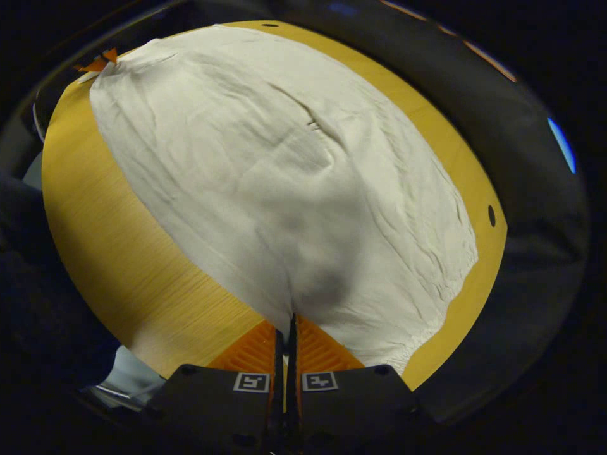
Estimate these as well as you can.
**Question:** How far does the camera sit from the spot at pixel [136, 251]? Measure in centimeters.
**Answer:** 12.5 cm

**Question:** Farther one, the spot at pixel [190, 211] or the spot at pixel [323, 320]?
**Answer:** the spot at pixel [323, 320]

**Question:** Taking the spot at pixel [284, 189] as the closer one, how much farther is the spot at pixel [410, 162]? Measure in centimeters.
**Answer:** 4.6 cm

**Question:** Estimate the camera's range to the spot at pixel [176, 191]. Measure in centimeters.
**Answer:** 13.3 cm

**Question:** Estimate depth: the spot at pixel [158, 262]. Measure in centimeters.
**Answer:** 13.0 cm

